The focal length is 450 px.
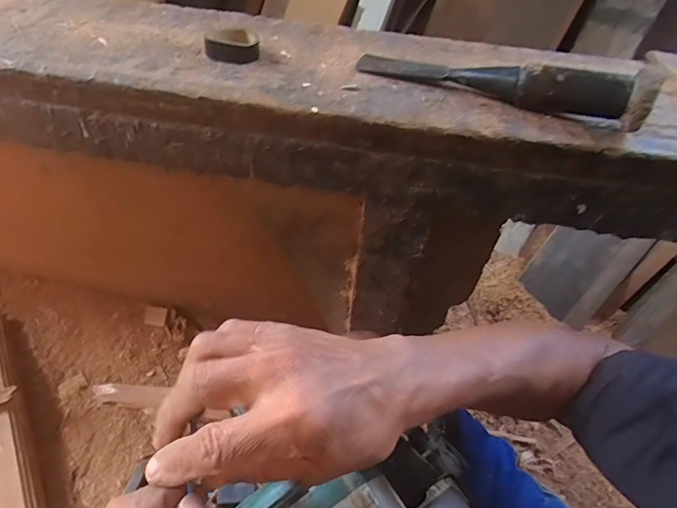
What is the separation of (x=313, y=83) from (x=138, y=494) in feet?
1.10

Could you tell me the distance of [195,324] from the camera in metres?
0.88

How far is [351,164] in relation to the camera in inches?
16.22

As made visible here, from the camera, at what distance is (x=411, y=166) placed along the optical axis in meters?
0.41

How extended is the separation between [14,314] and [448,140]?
3.023 feet

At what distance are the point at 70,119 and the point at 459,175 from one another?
36.1 centimetres

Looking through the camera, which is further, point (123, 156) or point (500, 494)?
point (500, 494)

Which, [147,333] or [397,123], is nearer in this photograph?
[397,123]

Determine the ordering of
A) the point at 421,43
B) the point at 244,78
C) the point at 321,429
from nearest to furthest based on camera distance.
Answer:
the point at 321,429
the point at 244,78
the point at 421,43

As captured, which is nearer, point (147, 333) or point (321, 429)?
point (321, 429)

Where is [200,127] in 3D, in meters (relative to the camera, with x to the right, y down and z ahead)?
(-0.124, -0.114, 0.400)

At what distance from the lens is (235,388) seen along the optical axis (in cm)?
23.7

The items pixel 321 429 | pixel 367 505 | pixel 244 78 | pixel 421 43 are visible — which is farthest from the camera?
pixel 421 43

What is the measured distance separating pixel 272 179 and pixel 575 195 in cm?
27.6

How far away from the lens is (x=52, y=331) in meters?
0.87

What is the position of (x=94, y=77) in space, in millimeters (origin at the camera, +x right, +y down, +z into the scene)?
(-210, -152, 378)

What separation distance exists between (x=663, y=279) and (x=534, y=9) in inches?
20.24

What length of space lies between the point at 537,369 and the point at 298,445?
210 mm

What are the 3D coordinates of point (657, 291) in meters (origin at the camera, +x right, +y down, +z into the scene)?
(0.569, 0.068, 0.848)

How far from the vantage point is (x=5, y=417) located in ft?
2.35

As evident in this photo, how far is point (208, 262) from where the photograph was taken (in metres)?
0.75

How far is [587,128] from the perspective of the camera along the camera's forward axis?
1.321ft

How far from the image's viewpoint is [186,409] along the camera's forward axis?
0.24 m
